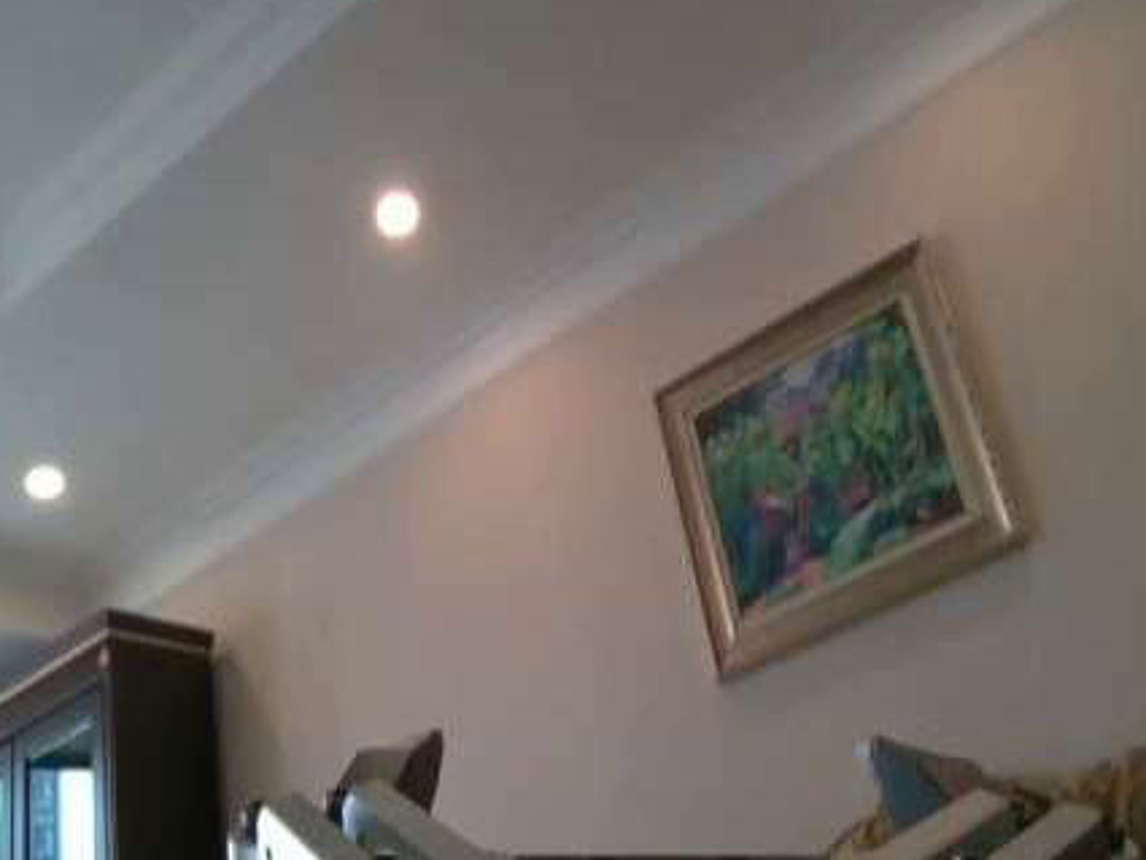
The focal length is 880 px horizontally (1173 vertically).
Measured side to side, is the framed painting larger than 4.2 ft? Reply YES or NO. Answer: NO
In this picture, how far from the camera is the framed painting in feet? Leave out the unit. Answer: 7
